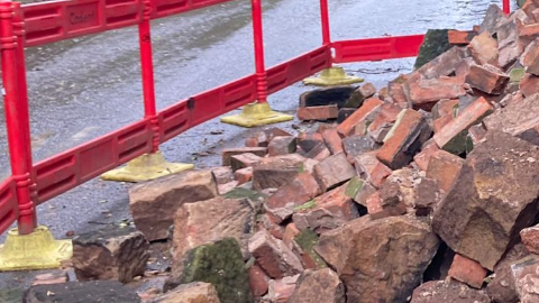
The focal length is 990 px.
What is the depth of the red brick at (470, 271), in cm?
434.4
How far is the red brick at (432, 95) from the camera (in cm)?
639.1
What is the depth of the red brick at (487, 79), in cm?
573.4
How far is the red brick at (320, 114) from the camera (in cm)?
853.9
